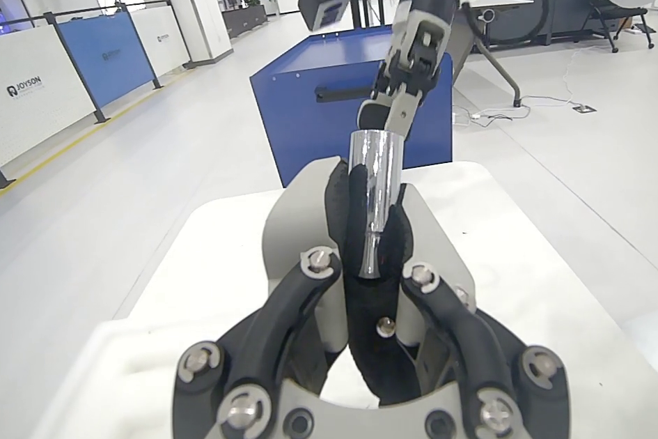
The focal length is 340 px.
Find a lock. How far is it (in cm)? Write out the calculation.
Location: (374, 164)
Edges: (369, 278), (377, 129)
Apparent span = √((377 − 369)² + (278 − 129)²) = 149 px
Actual span ≈ 5.5 cm
Distance = focal length × actual span / apparent span = 340 × 5.5 / 149 = 12.6 cm
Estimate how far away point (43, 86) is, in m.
3.00
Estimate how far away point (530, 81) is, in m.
3.02
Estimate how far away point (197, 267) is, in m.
0.52
